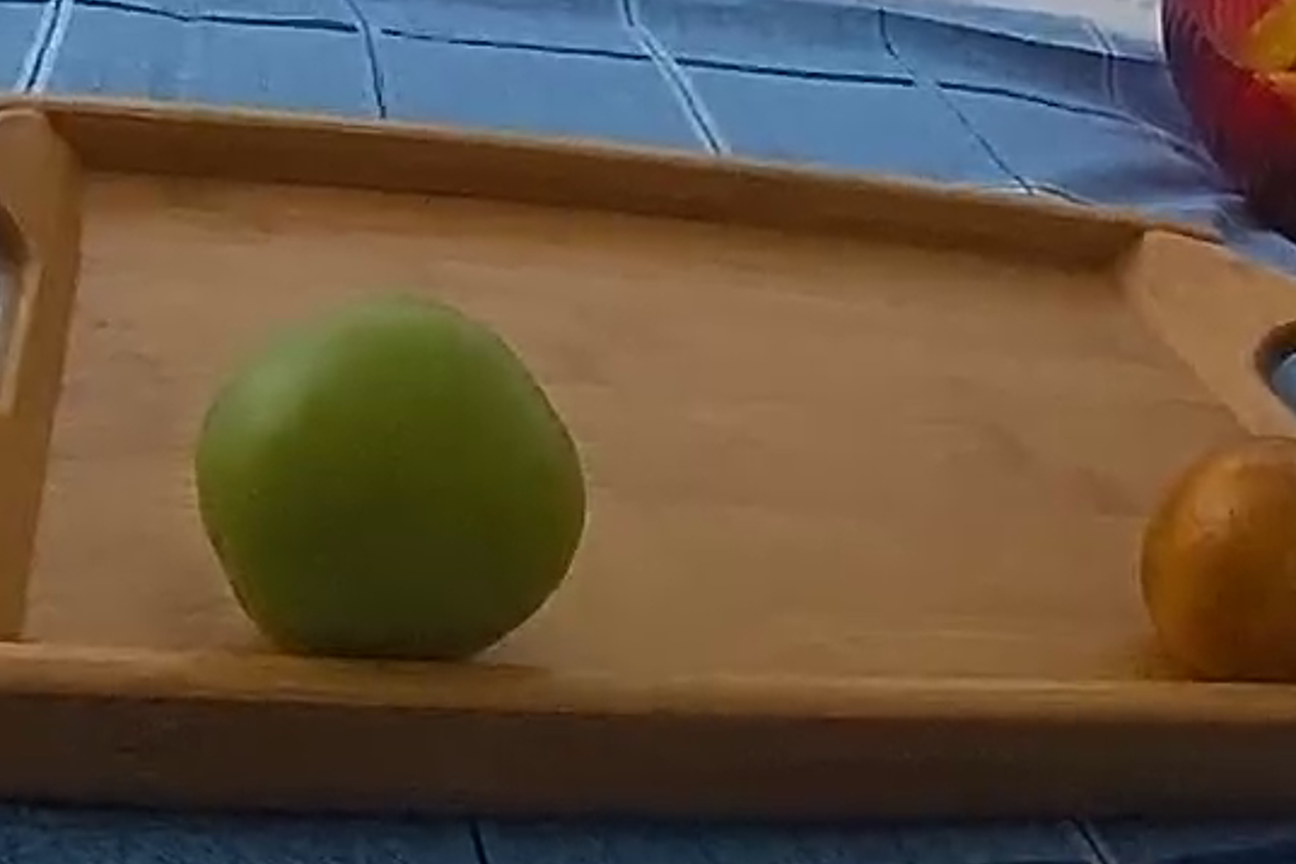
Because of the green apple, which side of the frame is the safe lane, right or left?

Right

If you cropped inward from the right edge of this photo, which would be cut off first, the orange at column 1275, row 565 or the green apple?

The orange

